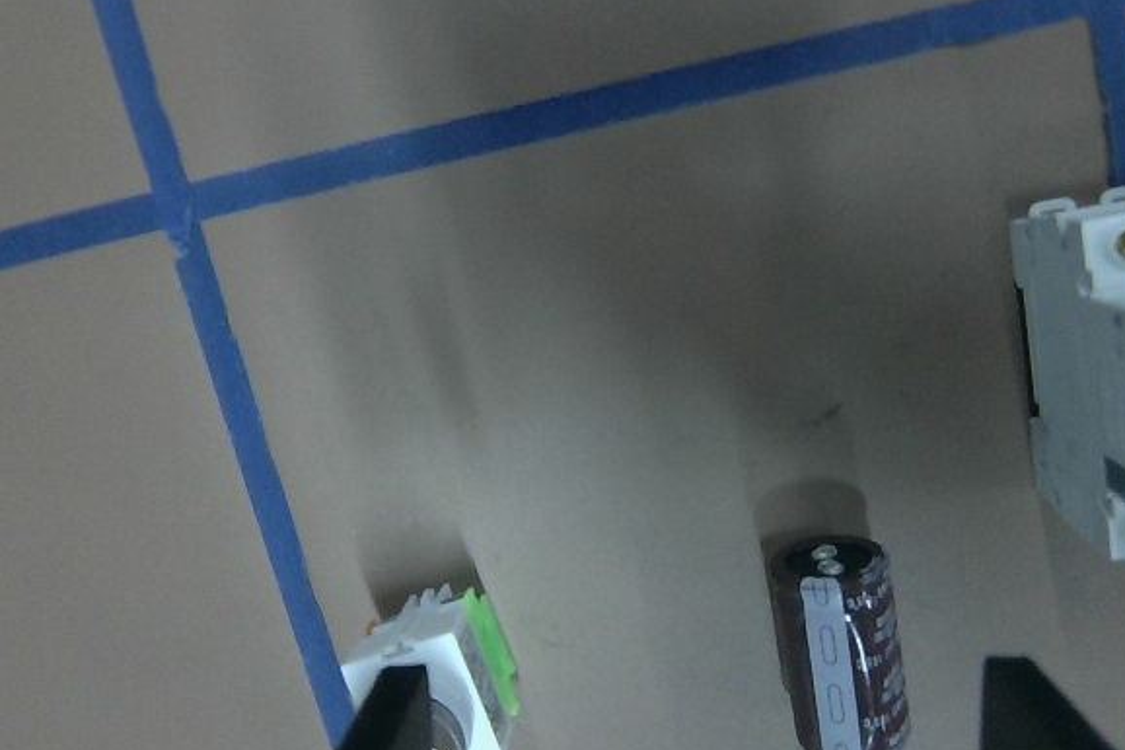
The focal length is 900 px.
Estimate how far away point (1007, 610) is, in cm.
24.5
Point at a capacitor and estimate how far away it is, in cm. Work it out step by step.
Location: (837, 626)
Opposite edges: (780, 659), (898, 644)
Apparent size = sqrt((898 - 780)**2 + (659 - 644)**2) = 119 px
Actual size ~ 3.0 cm
Depth = focal length * actual size / apparent size = 900 * 3.0 / 119 = 22.7 cm
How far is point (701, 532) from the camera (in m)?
0.243
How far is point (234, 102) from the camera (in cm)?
22.4
